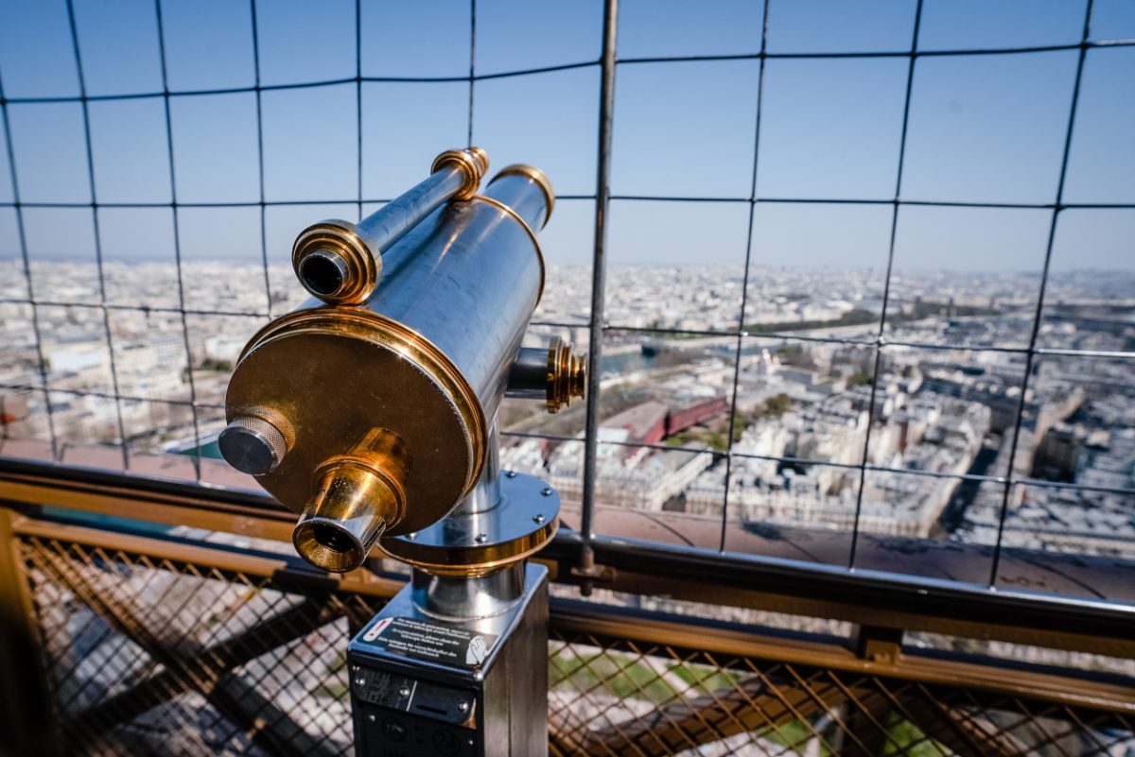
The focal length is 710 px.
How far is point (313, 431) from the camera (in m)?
0.49
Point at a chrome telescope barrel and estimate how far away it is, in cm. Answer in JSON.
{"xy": [397, 369], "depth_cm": 45.9}
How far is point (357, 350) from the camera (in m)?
0.46
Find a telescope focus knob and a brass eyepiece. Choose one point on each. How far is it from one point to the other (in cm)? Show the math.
Telescope focus knob: pixel (252, 445), depth ~ 44.5 cm
Brass eyepiece: pixel (354, 502), depth ~ 44.3 cm
Gap in the image plane ~ 7.3 cm
Depth gap = 44.5 - 44.3 = 0.2 cm
Total distance = sqrt(gap in the image plane**2 + depth gap**2) = sqrt(7.3**2 + 0.2**2) = 7.3 cm
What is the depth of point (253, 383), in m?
0.48
